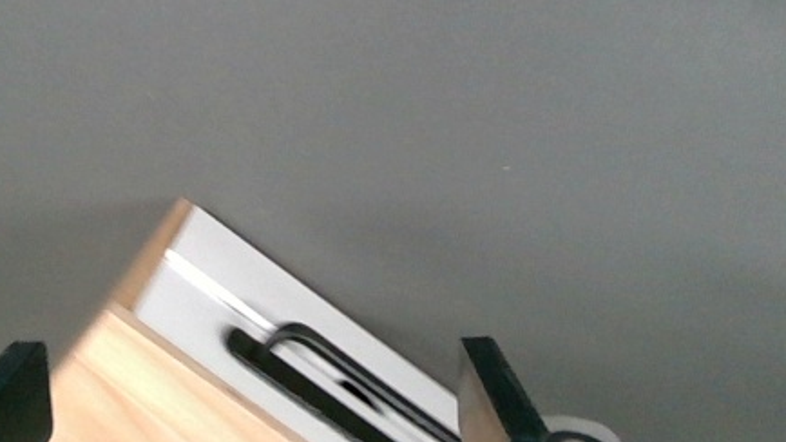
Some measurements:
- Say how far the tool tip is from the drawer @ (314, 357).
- About 28.3 cm.
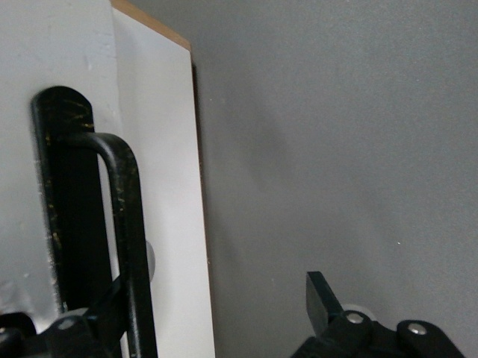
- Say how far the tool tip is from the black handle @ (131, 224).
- About 7.3 cm.
